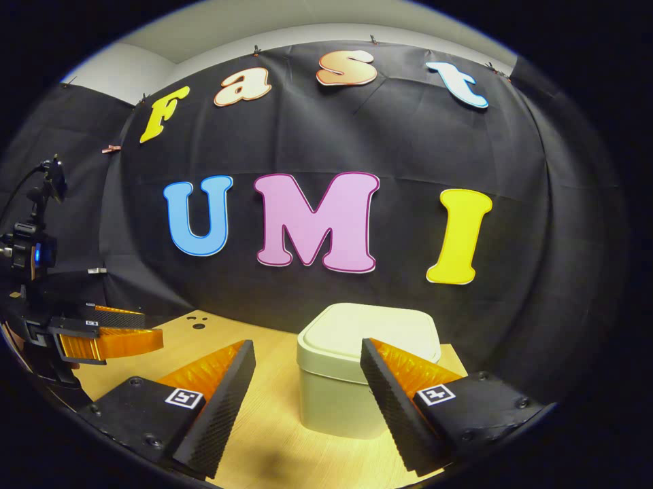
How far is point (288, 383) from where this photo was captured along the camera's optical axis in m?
0.458

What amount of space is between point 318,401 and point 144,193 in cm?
99.0

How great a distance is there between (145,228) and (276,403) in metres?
0.894

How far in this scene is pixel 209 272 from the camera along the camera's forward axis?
0.707 meters

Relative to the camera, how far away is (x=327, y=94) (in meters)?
0.503

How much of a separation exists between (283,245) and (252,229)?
117mm

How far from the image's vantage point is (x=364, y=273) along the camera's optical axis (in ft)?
1.916

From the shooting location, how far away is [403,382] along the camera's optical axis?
8.2 centimetres

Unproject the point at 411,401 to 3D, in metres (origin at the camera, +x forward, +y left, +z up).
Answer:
(0.064, -0.039, -0.075)

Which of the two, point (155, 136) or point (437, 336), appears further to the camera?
point (155, 136)

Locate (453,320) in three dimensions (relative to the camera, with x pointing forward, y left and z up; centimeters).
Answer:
(55.9, -40.0, -25.9)

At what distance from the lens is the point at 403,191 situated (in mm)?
514

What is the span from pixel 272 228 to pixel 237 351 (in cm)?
52.5

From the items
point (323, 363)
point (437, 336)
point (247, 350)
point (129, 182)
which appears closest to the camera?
point (247, 350)

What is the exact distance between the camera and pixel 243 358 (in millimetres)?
106

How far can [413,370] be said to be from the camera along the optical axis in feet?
0.303

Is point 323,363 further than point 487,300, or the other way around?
point 487,300

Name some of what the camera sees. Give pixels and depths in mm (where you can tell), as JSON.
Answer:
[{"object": "wood-grain counter", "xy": [270, 435]}, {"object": "garbage bin", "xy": [345, 380], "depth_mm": 230}]
